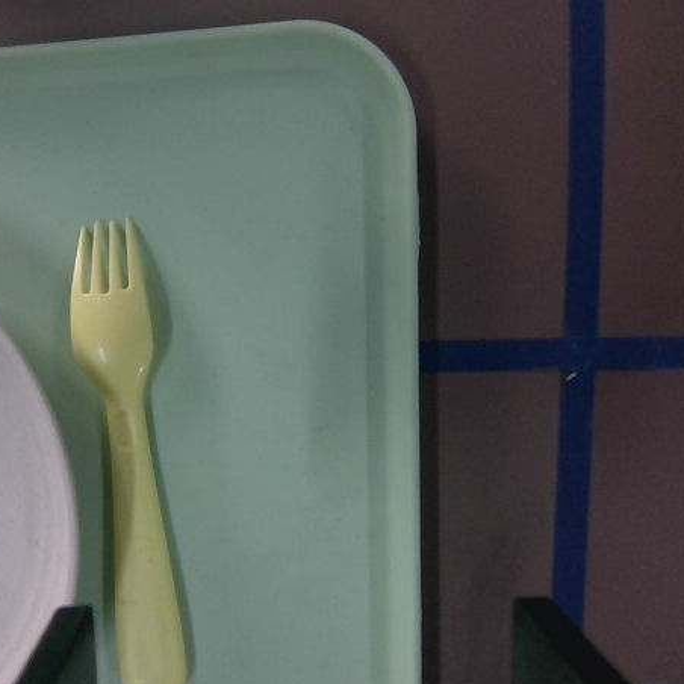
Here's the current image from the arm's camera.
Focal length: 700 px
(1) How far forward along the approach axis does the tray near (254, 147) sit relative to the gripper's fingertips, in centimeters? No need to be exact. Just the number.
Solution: 7
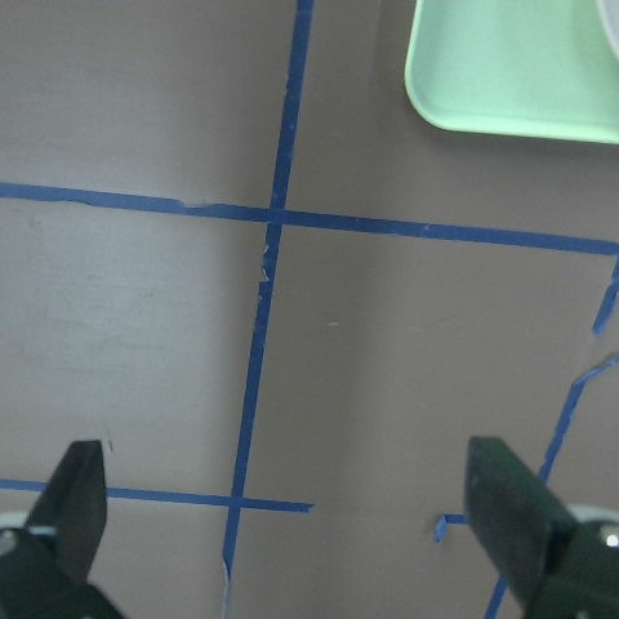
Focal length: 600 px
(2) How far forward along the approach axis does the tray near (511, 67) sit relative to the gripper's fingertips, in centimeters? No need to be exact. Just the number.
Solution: 24
